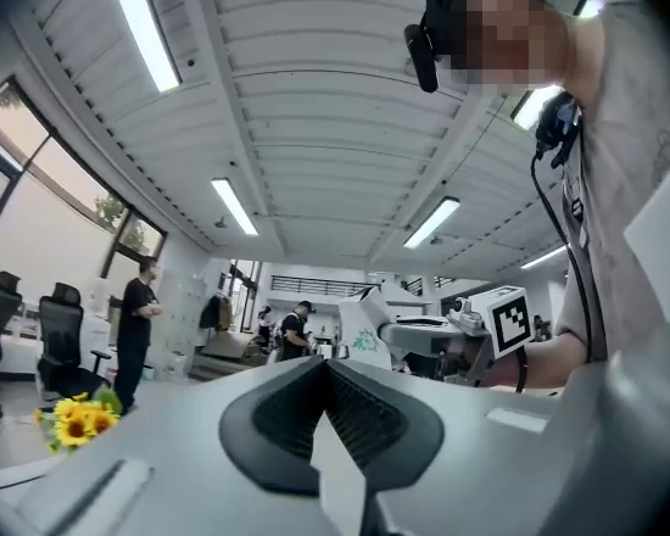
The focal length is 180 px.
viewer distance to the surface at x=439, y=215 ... 201.5 cm
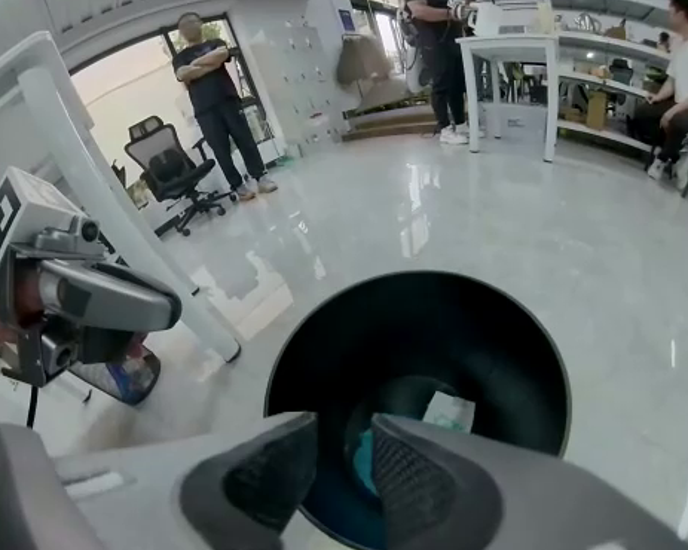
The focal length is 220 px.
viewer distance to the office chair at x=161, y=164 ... 167.1 cm
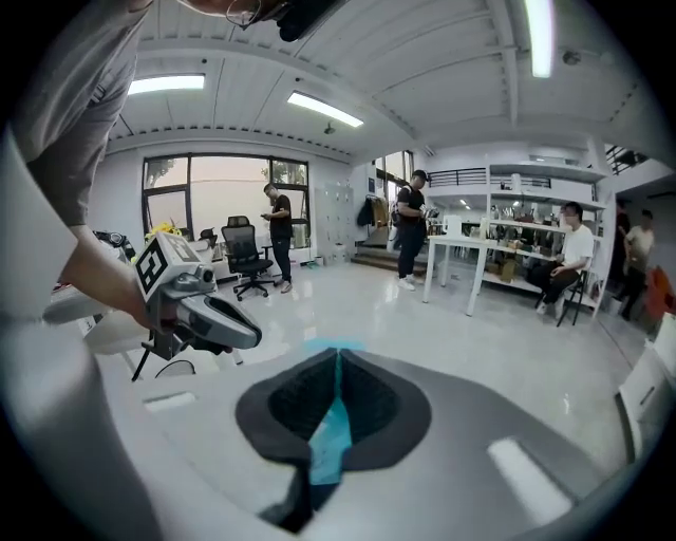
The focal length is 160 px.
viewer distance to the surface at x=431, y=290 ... 204.8 cm
